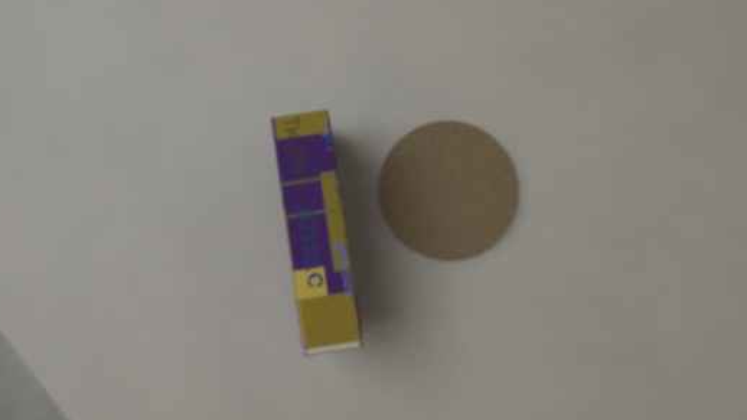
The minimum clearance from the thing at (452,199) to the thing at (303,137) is 2.3 cm.
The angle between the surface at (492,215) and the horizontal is 0°.
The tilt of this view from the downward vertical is 3°.
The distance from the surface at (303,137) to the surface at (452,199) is 11.7 cm.
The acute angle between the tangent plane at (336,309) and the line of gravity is 90°.
